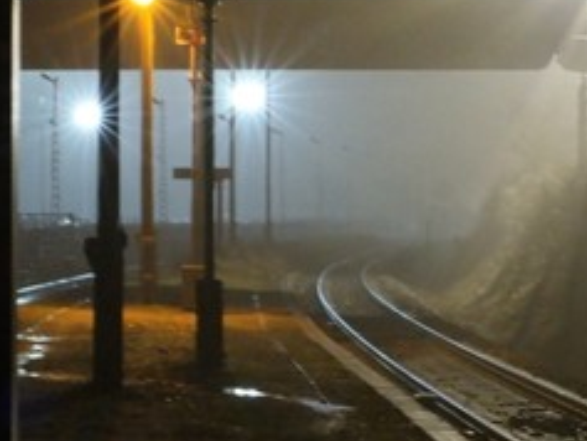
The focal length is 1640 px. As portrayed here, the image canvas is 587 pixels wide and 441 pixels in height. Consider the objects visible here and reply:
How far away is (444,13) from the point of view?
4662cm

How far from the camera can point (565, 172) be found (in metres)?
53.8

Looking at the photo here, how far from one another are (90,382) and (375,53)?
29741 mm

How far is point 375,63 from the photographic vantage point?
4902cm

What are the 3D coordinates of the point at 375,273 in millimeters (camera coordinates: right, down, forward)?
(3273, 2131, 65778)

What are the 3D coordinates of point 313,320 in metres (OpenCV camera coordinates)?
(0.43, 2.17, 35.51)

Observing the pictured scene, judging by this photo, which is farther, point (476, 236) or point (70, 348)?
point (476, 236)

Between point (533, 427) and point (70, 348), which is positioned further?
point (70, 348)

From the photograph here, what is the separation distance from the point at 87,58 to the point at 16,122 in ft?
147

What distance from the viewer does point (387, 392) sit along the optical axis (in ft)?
67.2

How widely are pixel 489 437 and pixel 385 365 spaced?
8608mm

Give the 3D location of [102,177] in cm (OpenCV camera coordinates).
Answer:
(-221, -50, 1906)

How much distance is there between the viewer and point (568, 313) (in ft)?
121

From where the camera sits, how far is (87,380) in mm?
20418

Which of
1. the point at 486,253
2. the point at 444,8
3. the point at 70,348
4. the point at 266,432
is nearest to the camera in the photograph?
the point at 266,432

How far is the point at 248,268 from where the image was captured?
63.3 meters

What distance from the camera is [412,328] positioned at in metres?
34.1

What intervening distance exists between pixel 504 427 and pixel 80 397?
4.76m

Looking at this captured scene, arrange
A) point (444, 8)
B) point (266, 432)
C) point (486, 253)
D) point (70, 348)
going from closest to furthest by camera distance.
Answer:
point (266, 432) < point (70, 348) < point (444, 8) < point (486, 253)

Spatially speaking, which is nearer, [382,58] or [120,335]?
[120,335]

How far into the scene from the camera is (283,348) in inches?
1075

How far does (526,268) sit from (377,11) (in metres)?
8.43

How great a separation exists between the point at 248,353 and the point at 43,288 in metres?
18.1
